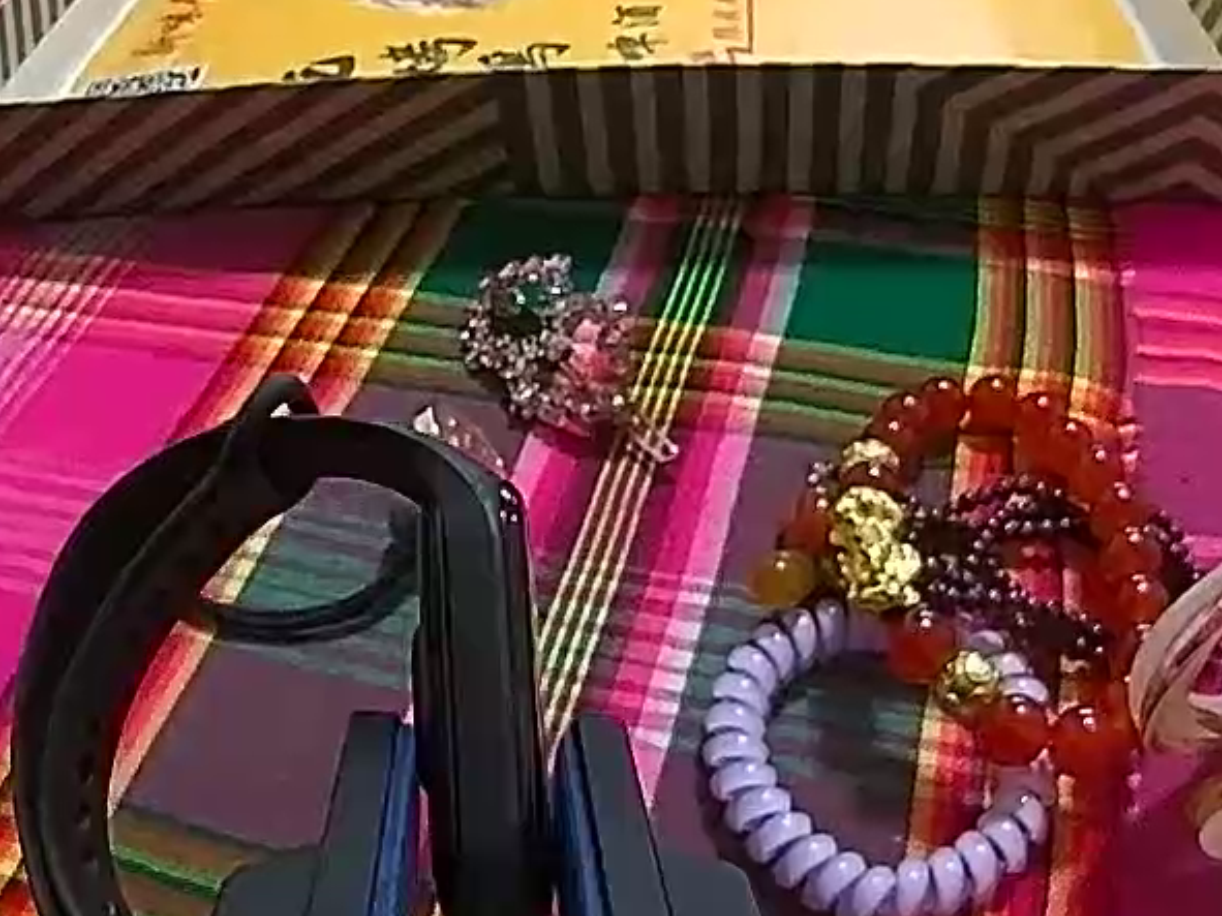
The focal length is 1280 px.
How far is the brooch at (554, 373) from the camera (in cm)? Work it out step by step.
Real size ≈ 2.9 cm
Edges: (489, 392), (632, 352)
Apparent size = √((632 - 489)² + (392 - 352)²) = 148 px
Depth = focal length · real size / apparent size = 1280 · 2.9 / 148 = 25.1 cm
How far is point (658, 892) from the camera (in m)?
0.087
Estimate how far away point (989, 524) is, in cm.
19.2
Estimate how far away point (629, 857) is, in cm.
9.2
